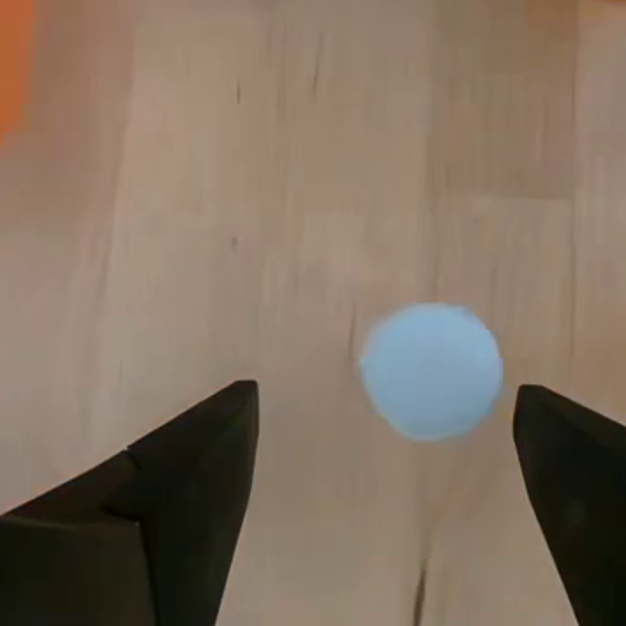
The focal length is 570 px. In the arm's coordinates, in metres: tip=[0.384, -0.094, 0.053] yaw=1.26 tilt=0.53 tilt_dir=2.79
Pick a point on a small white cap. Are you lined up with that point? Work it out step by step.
Small white cap: pixel (432, 372)
Spot straight below the gripper: (389, 413)
Gap right in the image: about 0.007 m
Gap up in the image: about 0.008 m
Image right, in the arm's axes = (cos(yaw), sin(yaw)) = (cos(1.26), sin(1.26)) = (0.306, 0.952)
Image up, in the arm's axes = (-sin(yaw), cos(yaw)) = (-0.952, 0.306)
Move = gap right * image right + gap up * image up = 0.007 * (0.306, 0.952) + 0.008 * (-0.952, 0.306) = (-0.005, 0.009) m
Goal = tip + move = (0.384, -0.094) + (-0.005, 0.009) = (0.379, -0.085) m
Distance to move = sqrt((-0.005)^2 + 0.009^2) = 0.010 m
Lined up (within 0.02 m)? 0.010 < 0.02, so yes
